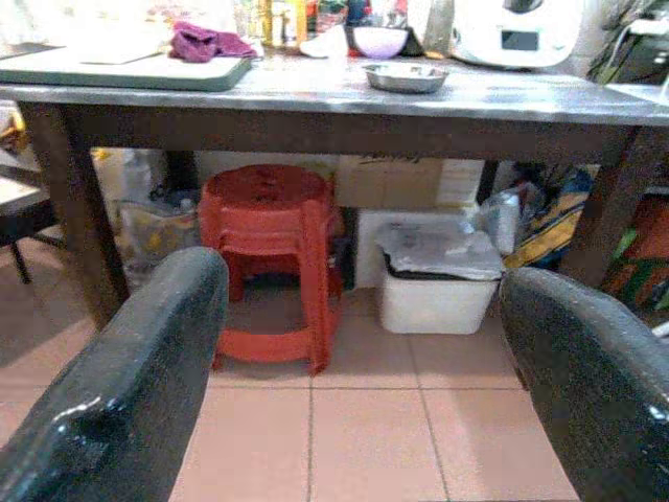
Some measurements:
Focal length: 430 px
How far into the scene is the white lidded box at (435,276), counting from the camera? Approx. 110 cm.
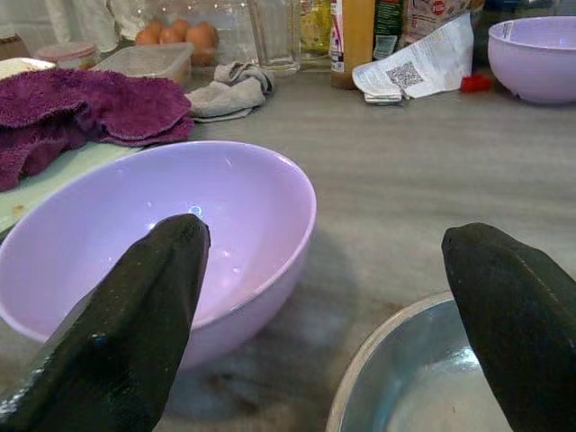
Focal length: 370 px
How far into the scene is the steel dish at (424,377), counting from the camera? Approx. 14 cm.
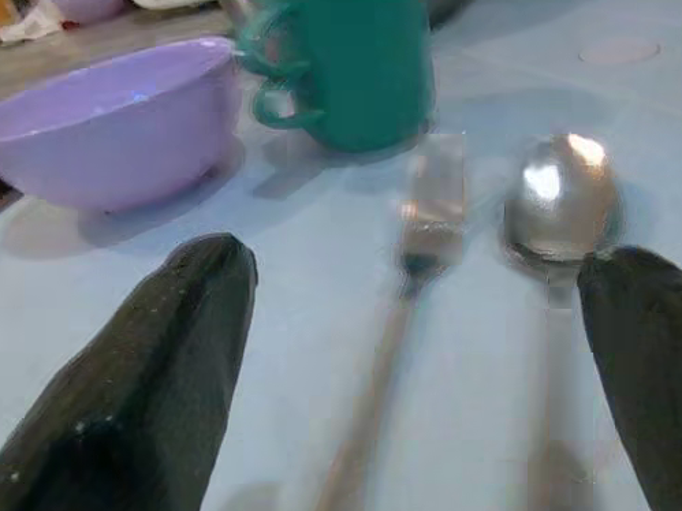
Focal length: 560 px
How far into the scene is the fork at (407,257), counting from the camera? Approx. 21 cm.
